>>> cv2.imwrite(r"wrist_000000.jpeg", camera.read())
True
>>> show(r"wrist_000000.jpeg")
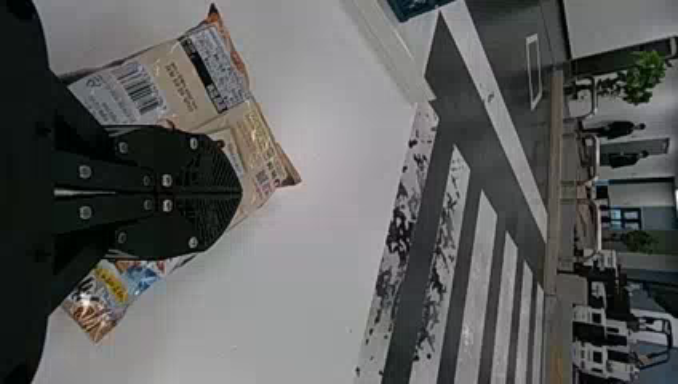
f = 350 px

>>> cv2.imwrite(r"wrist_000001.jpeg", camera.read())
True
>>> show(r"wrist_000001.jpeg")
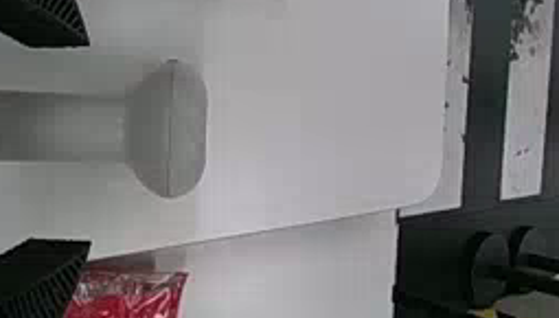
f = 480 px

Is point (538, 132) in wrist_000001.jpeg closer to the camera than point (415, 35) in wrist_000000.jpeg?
no
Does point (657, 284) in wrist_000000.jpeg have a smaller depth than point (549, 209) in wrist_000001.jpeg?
no
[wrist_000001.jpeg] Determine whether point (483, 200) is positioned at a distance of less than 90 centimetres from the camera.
no
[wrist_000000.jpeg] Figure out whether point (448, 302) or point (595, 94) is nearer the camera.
point (448, 302)
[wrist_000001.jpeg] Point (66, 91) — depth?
approx. 24 centimetres
